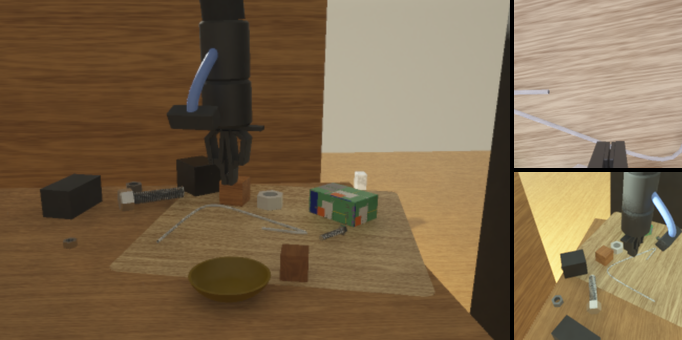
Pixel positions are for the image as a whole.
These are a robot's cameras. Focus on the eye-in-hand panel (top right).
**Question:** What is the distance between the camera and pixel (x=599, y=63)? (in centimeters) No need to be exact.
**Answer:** 16 centimeters

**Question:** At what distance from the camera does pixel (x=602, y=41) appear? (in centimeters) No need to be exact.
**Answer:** 15 centimeters

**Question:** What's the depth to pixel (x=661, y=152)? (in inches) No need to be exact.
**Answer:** 7 inches

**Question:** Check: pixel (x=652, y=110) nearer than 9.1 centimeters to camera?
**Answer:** no

